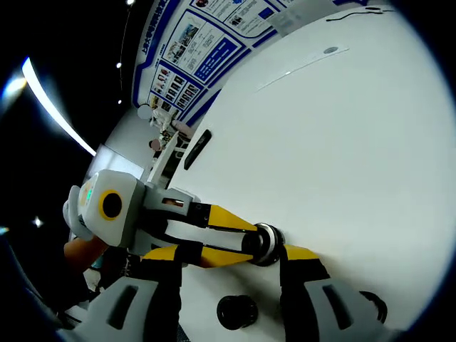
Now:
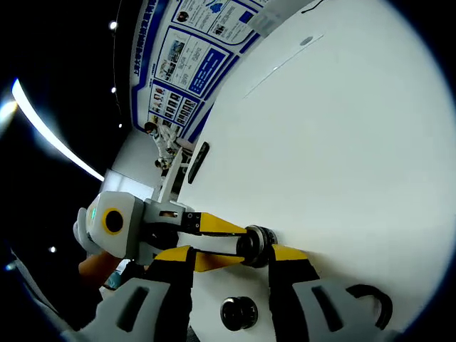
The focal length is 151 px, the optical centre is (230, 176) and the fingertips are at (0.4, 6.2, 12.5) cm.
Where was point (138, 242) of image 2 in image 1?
[135, 230]
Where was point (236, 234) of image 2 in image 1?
[246, 230]
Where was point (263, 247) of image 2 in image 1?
[273, 246]
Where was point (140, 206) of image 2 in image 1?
[141, 191]
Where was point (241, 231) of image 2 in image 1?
[251, 229]
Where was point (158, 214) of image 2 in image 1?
[161, 200]
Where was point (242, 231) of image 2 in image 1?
[253, 228]
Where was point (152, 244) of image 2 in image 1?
[151, 232]
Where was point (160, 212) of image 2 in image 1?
[163, 199]
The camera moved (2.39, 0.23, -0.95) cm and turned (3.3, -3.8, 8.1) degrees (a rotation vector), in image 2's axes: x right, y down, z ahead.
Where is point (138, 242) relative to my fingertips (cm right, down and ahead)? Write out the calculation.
In image 1: (135, 230)
Lens distortion: too large to triangulate
Estimated depth ~ 14.1 cm
Right of the camera ~ -10.9 cm
Down from the camera ~ 7.8 cm
From the fingertips = (right, down, depth) - fingertips = (-10.9, 7.8, 14.1) - (0.4, 6.2, 12.5) = (-11.3, 1.6, 1.6) cm
Between the fingers? no
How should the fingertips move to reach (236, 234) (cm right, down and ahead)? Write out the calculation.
In image 1: (246, 230)
Lens distortion: small
Corrected for the turn = (246, 230) rotated by (-3.3, 3.8, -8.1) degrees = (265, 237)
Shift in x = 265 - 236 = 29 px
Pixels from centre = 265 - 230 = 35 px
Depth = (focal length * move right - pixels from centre * move ahead) / shift = (151 * 2.39 - 35 * (-0.95)) / 29 = (360.89 - (-33.25)) / 29 = 394.14 / 29 = 13.6 cm
Right of the camera ~ 0.6 cm
Down from the camera ~ 5.5 cm
From the fingertips = (right, down, depth) - fingertips = (0.6, 5.5, 13.6) - (0.4, 6.2, 12.5) = (0.2, -0.7, 1.1) cm
Between the fingers? maybe
